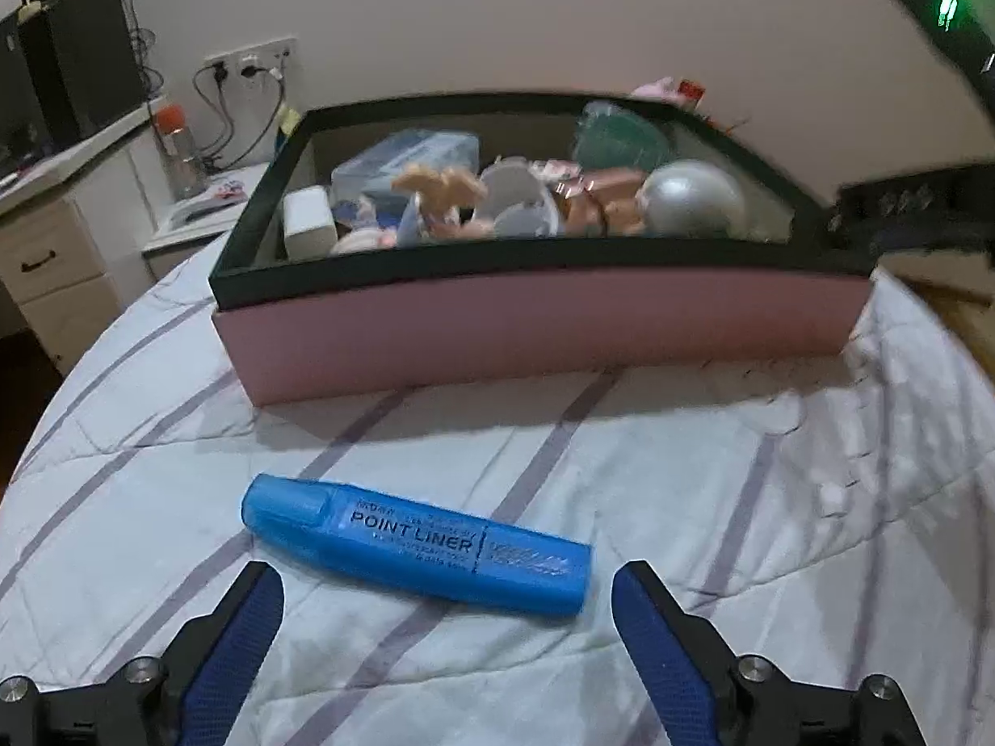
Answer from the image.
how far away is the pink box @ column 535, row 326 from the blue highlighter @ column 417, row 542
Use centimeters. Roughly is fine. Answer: 9 centimeters
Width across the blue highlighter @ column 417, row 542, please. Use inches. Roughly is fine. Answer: 1 inch
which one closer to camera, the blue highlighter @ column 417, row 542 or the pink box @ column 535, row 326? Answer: the blue highlighter
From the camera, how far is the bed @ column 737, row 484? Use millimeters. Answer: 147 millimeters
